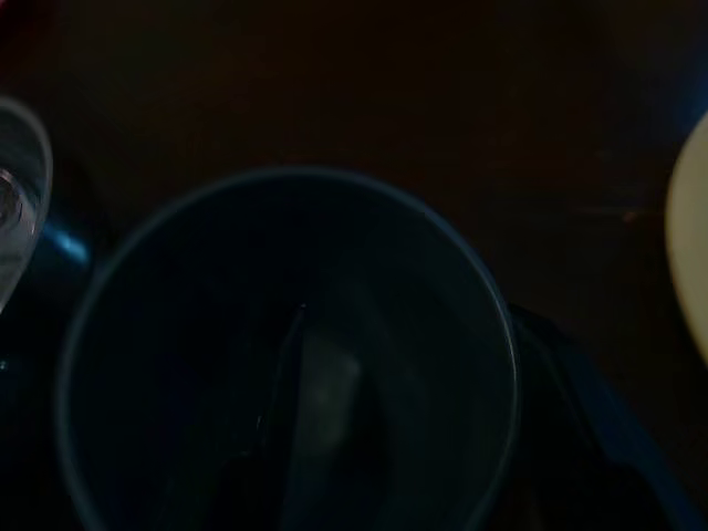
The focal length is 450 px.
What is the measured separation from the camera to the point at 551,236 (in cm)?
16.7

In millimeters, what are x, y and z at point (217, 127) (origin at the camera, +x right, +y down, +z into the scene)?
(-64, -64, 221)

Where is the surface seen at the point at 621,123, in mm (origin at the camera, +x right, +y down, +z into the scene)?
(115, -58, 190)

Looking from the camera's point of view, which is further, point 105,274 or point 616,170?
point 616,170

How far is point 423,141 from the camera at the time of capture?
19.8cm

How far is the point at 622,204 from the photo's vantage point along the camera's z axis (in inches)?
6.69

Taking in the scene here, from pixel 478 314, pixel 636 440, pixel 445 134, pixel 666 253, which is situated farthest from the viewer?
pixel 445 134

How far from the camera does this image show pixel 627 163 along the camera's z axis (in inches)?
7.06

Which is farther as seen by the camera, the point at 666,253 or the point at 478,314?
the point at 666,253

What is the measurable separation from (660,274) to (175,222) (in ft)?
0.51

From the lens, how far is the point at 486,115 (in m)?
0.20

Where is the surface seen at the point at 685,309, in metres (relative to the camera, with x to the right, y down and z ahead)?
(0.096, 0.014, 0.128)

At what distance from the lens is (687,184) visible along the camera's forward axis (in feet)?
0.47

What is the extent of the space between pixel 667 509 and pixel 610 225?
0.13 metres

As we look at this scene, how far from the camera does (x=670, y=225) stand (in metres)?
0.14

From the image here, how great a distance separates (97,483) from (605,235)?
168 millimetres

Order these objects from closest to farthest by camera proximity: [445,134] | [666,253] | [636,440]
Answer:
[636,440]
[666,253]
[445,134]

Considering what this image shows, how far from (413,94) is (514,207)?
0.08 m

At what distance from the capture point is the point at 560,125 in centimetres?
19.4

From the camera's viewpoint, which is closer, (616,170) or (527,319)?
(527,319)

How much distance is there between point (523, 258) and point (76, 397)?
141 millimetres

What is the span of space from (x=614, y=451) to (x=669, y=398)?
0.10 metres

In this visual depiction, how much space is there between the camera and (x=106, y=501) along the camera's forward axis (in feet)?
0.25
